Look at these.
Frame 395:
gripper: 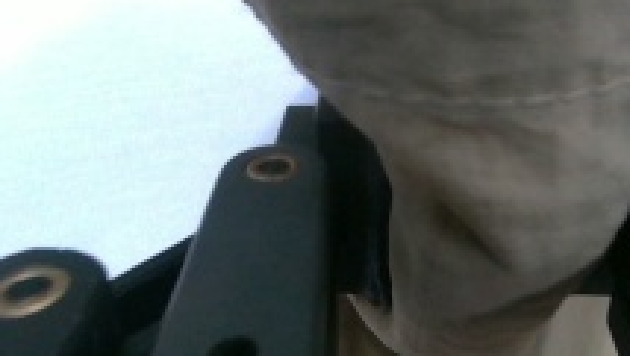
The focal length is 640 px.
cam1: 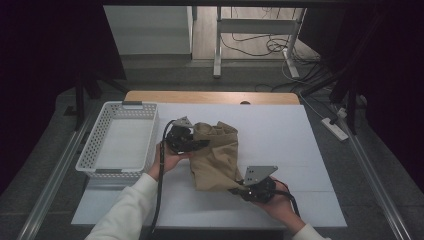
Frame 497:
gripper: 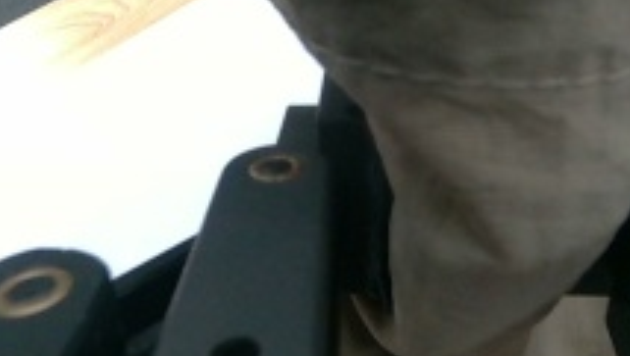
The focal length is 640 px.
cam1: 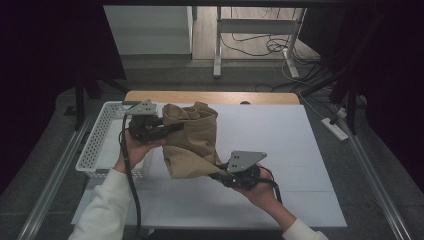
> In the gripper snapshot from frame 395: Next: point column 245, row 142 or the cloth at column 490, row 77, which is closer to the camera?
The cloth at column 490, row 77.
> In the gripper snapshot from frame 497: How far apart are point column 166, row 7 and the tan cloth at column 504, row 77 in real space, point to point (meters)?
0.462 m.
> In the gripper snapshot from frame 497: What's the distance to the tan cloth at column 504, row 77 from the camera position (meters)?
0.060 m.
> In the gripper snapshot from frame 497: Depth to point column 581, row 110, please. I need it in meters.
0.062 m.
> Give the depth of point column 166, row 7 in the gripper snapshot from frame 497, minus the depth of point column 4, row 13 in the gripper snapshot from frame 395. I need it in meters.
0.265 m.
